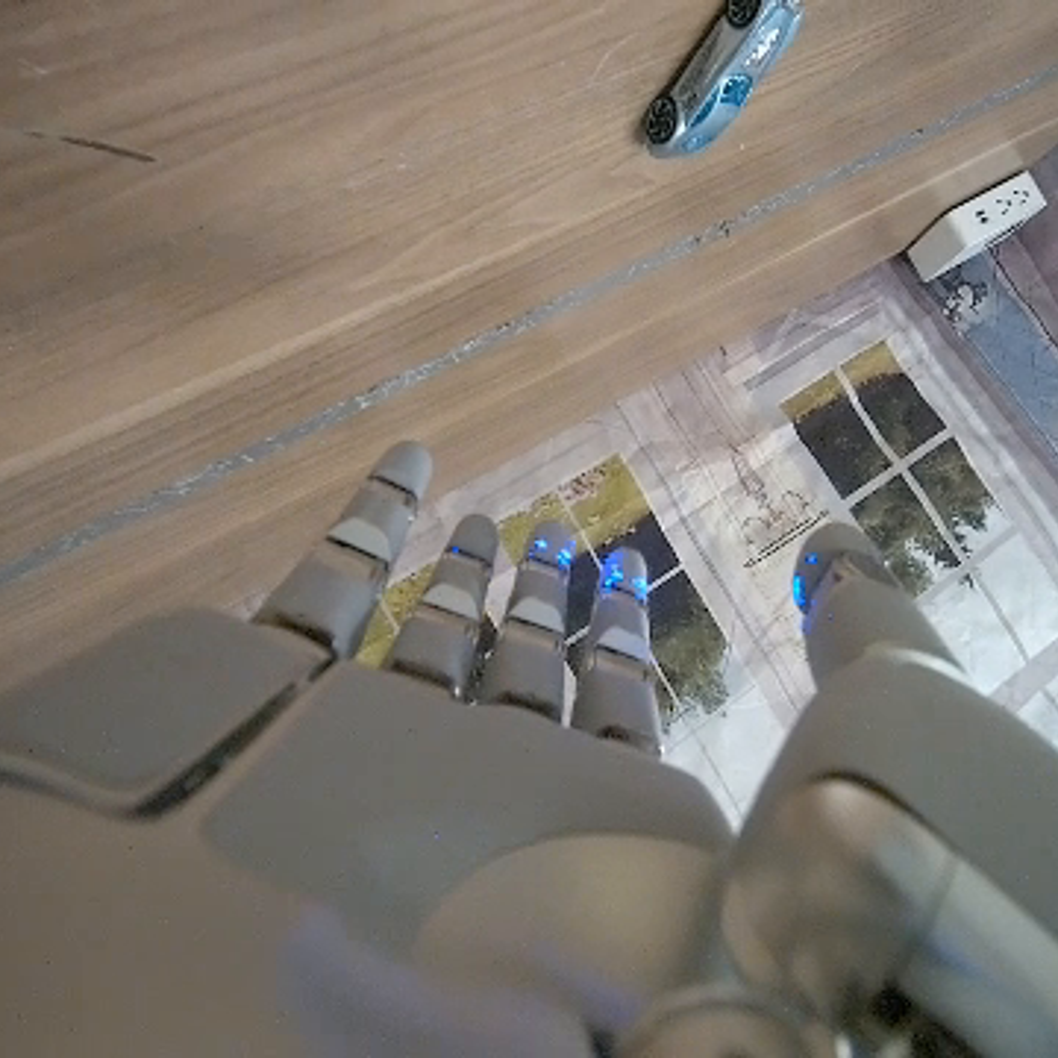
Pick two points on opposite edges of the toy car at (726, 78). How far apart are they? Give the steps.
Actual size: about 2.8 cm
Endpoints: (691, 52), (750, 95)
Apparent size = sqrt((750 - 691)^2 + (95 - 52)^2) = 73 px
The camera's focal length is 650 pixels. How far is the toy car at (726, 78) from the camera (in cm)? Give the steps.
Depth = focal length * actual size / apparent size = 650 * 2.8 / 73 = 24.9 cm
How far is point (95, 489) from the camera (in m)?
0.29
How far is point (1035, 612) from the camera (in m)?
0.71
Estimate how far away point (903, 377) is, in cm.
75.2
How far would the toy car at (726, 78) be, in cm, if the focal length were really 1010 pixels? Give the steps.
Depth = focal length * actual size / apparent size = 1010 * 2.8 / 73 = 38.7 cm
